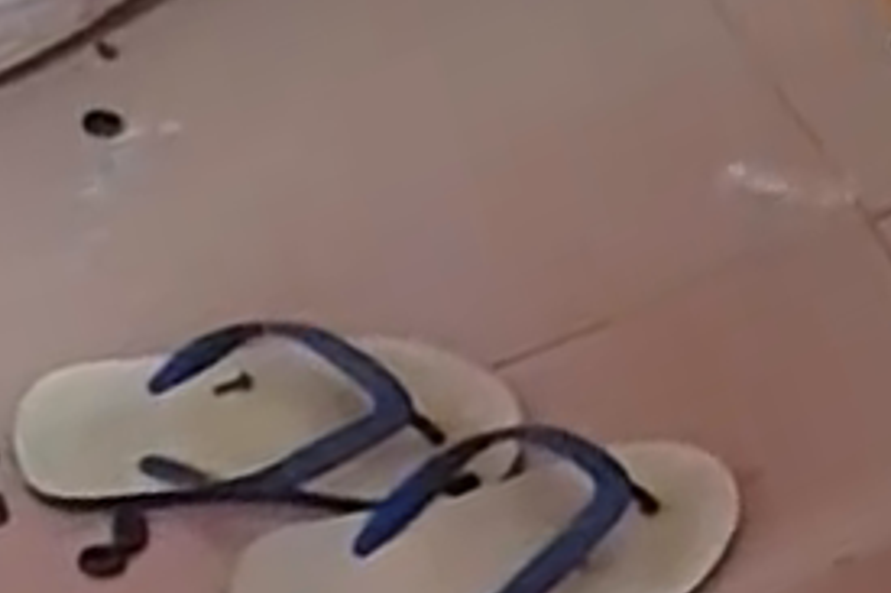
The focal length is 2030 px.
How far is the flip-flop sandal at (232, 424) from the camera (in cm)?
99.4
